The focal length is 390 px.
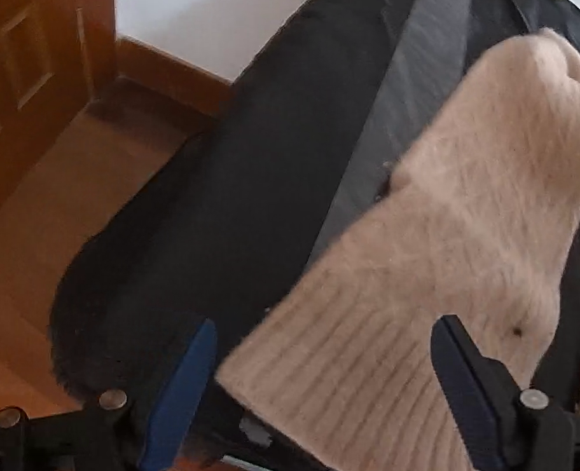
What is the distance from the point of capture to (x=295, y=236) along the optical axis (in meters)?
0.142

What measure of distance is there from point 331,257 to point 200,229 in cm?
4.7

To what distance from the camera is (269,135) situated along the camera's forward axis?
0.519ft

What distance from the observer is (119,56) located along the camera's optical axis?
2.986 ft

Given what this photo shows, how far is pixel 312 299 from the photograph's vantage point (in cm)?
13.0

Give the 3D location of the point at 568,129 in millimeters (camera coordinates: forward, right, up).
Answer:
(179, 162, 61)

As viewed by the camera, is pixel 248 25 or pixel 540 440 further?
pixel 248 25

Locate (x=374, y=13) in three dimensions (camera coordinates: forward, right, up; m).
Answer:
(0.219, 0.053, 0.144)

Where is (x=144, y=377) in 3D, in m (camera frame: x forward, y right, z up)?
(0.081, -0.034, -0.033)

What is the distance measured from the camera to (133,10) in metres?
0.785

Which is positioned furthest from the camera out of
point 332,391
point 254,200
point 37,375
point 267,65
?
point 37,375

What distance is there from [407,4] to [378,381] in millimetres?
250

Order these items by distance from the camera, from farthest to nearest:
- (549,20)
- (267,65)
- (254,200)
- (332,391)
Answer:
(549,20), (267,65), (254,200), (332,391)

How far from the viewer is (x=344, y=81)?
0.595 feet

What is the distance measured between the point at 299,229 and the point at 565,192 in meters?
0.150

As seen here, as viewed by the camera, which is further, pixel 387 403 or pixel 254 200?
pixel 254 200

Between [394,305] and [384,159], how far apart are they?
0.067 meters

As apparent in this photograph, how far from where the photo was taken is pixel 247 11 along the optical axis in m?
0.704

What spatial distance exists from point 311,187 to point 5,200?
937 mm

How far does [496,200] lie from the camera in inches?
6.52

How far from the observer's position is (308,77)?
0.178 m

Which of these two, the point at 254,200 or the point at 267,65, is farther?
the point at 267,65

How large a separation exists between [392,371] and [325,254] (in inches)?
1.87
